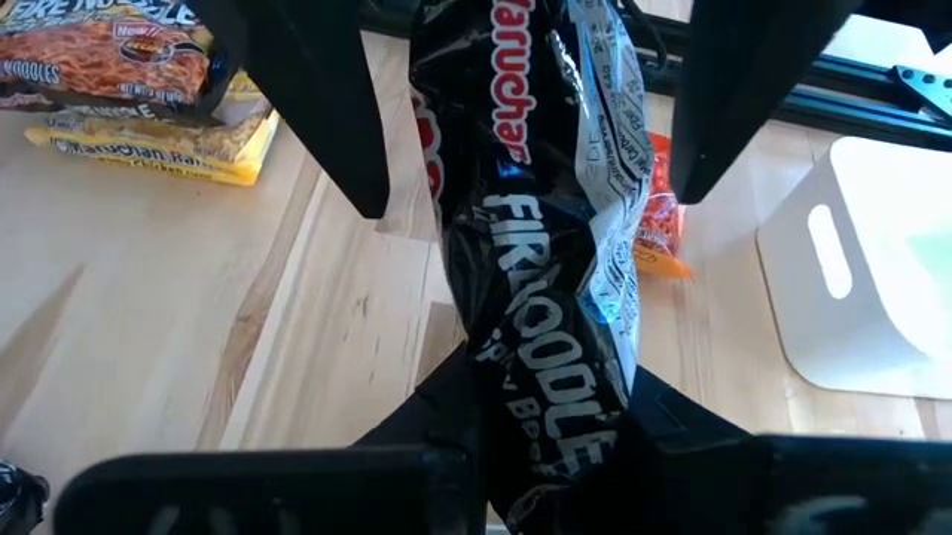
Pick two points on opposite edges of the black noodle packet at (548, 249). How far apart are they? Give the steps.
True span ≈ 3.3 cm
Edge pixels: (447, 269), (634, 233)
Span in the image = √((634 − 447)² + (269 − 233)²) = 190 px
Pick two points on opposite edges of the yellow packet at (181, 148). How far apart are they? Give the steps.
True span ≈ 12.1 cm
Edge pixels: (60, 150), (268, 147)
Span in the image = √((268 − 60)² + (150 − 147)²) = 208 px
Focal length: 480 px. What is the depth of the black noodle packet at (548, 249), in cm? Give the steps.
Depth = focal length × true span ÷ span in the image = 480 × 3.3 ÷ 190 = 8.3 cm
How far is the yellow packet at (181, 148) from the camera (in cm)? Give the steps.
Depth = focal length × true span ÷ span in the image = 480 × 12.1 ÷ 208 = 27.9 cm
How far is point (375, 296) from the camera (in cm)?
28.0
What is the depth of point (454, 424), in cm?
6.3
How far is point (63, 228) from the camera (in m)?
0.270
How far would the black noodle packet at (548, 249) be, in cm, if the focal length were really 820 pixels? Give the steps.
Depth = focal length × true span ÷ span in the image = 820 × 3.3 ÷ 190 = 14.2 cm
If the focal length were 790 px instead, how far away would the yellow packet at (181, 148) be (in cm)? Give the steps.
Depth = focal length × true span ÷ span in the image = 790 × 12.1 ÷ 208 = 46.0 cm
